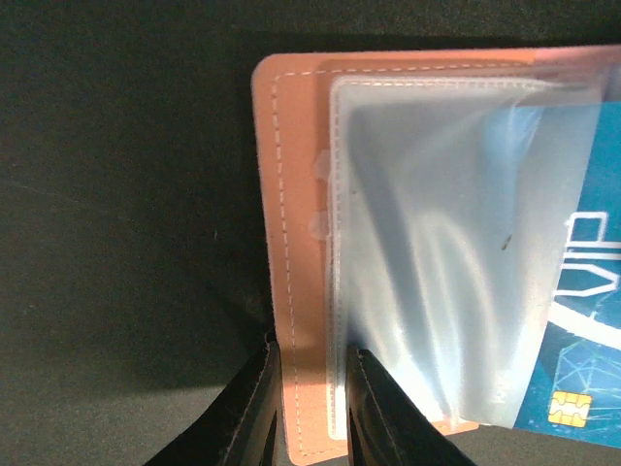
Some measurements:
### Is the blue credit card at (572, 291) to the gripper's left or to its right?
It's right for the blue credit card at (572, 291).

